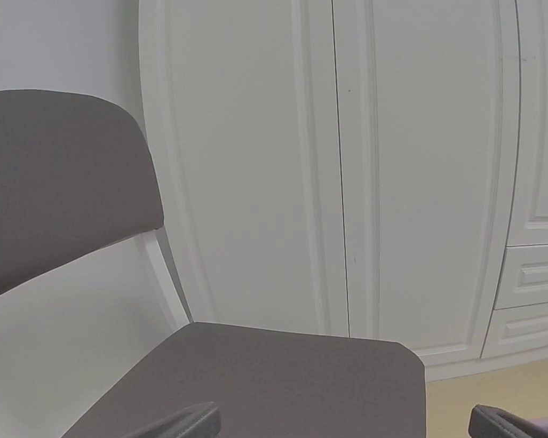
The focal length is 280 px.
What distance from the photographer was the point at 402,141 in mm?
509

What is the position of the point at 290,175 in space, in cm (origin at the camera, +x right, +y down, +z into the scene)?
(3.1, -8.7, 56.3)

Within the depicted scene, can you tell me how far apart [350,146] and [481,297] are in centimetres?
50.0

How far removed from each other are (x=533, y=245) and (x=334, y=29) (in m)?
0.673

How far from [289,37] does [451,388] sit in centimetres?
98.3

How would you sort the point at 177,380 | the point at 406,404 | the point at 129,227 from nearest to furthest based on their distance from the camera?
the point at 406,404, the point at 177,380, the point at 129,227

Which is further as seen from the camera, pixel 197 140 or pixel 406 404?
pixel 197 140

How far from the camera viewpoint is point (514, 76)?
427mm

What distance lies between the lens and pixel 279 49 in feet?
1.666

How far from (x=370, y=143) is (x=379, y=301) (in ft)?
1.183

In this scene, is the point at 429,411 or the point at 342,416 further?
the point at 429,411

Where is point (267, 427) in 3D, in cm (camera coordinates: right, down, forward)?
(-1.5, 18.9, 21.4)

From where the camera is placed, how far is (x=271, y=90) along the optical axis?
0.529 m

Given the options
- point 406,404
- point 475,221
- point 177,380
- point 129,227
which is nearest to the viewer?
point 406,404

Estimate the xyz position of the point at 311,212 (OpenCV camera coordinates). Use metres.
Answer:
(0.077, -0.015, 0.574)

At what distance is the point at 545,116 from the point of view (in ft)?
1.399

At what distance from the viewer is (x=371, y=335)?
0.625 metres

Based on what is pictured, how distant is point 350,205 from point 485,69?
0.411 m

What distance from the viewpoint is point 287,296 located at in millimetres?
632

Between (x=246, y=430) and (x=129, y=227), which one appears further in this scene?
(x=129, y=227)

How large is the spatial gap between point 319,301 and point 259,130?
0.394 metres

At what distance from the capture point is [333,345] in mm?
316

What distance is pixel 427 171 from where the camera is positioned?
51.2 centimetres
